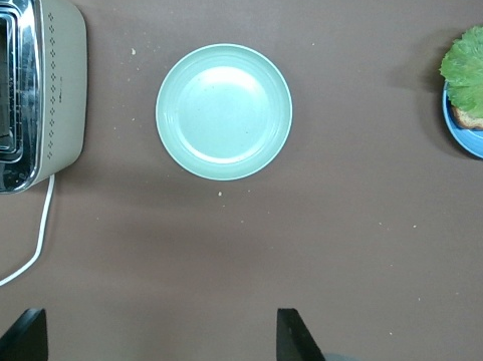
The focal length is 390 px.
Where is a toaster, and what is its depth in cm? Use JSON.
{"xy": [60, 75], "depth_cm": 47.0}
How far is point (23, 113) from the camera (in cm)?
42.3
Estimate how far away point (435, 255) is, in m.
0.623
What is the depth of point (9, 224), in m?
0.647
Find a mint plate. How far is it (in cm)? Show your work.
Location: (223, 111)
Opposite edges: (223, 43), (223, 181)
Span in the image = 181 - 43 = 138 px
Actual span ≈ 20.1 cm
Distance from the camera = focal length · actual span / span in the image = 390 · 20.1 / 138 = 56.8 cm
